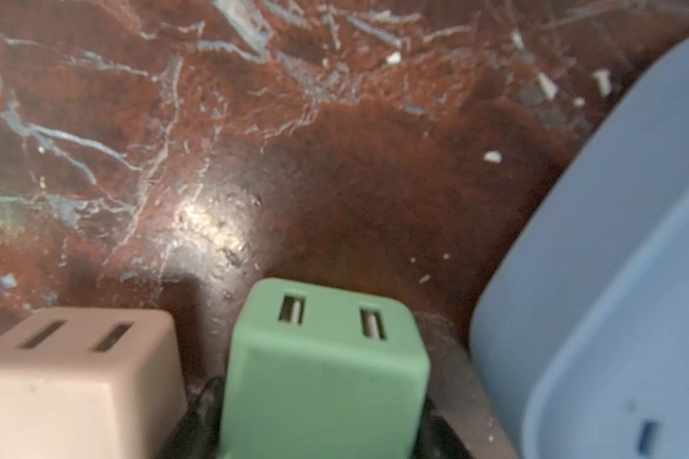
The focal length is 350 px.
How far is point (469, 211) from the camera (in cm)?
8.3
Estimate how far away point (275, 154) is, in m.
0.083
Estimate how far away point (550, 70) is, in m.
0.074
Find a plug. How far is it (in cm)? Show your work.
Pixel: (328, 367)
Opposite edges: (226, 387), (420, 413)
Size in pixels = sqrt((420 - 226)^2 + (413 - 387)^2) = 196 px
True size ≈ 3.9 cm
Distance = focal length * true size / size in pixels = 350 * 3.9 / 196 = 7.0 cm
